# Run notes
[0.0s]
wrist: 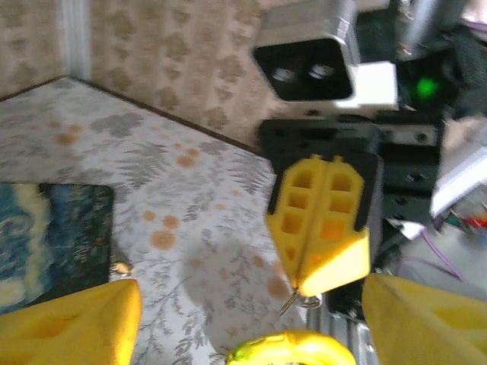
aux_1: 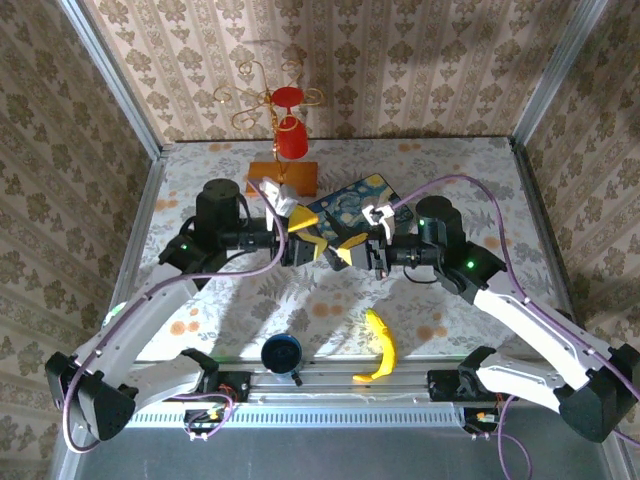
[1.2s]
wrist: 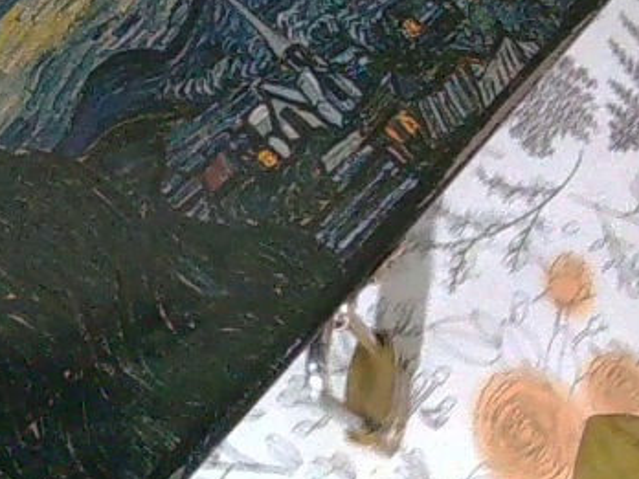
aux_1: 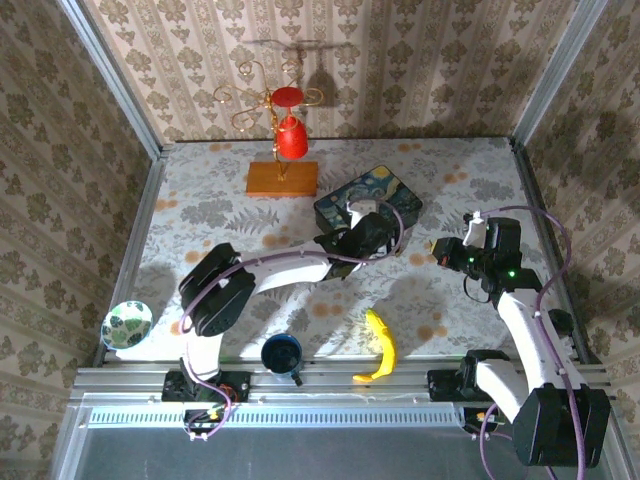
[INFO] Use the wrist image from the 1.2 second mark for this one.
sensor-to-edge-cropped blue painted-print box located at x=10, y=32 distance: 126 mm.
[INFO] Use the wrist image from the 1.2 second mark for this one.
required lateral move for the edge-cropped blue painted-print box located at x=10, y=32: Left.
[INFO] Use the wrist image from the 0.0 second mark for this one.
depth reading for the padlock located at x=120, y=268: 397 mm.
